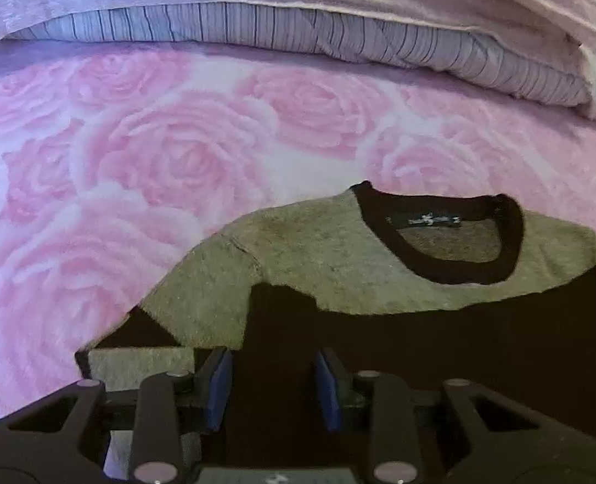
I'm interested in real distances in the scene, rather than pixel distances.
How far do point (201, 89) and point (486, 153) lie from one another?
269 mm

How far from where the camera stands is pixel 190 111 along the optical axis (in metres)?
0.284

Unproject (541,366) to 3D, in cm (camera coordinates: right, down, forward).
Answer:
(15.6, 7.6, 21.6)

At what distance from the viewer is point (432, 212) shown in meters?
0.278

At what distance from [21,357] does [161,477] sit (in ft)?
0.489

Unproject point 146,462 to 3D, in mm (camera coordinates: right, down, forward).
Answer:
(-27, 39, 61)

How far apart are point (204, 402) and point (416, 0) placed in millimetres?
398

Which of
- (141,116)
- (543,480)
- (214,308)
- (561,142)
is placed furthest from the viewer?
(561,142)

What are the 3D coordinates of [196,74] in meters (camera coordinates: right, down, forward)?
(-0.082, -0.140, 0.311)

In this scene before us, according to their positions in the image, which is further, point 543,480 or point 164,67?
point 164,67

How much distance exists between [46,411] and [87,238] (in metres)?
0.151

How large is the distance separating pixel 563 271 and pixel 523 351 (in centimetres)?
11.4

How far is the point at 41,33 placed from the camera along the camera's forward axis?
0.278 m

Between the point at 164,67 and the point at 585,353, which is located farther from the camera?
the point at 164,67

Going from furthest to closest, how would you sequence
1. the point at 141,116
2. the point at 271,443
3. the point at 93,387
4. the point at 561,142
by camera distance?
the point at 561,142, the point at 141,116, the point at 271,443, the point at 93,387

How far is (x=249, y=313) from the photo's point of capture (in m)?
0.185

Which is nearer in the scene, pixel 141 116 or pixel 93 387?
pixel 93 387

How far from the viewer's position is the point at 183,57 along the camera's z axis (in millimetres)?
322

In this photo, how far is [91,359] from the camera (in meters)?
0.142

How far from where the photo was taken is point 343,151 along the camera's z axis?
0.301 metres

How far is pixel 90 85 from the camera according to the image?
277 millimetres

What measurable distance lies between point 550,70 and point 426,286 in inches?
15.90

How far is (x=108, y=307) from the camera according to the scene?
0.186 metres
